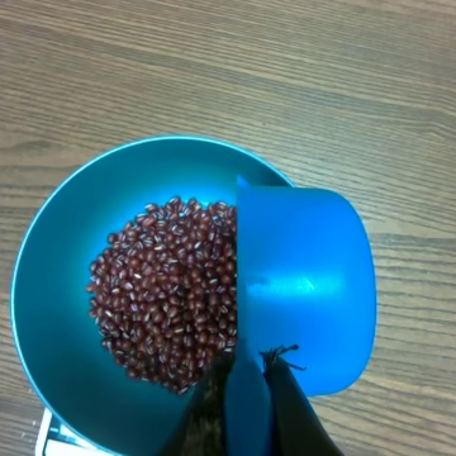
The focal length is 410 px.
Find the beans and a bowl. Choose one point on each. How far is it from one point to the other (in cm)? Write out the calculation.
Beans: at (162, 304), depth ≈ 24.9 cm
Bowl: at (48, 274), depth ≈ 23.0 cm
Offset in the image plane ≈ 6.3 cm
Depth offset = 24.9 - 23.0 = 1.9 cm
Distance = sqrt(offset in the image plane^2 + depth offset^2) = sqrt(6.3^2 + 1.9^2) = 6.6 cm
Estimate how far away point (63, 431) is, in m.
0.277
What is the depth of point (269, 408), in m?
0.068
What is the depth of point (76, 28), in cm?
33.1
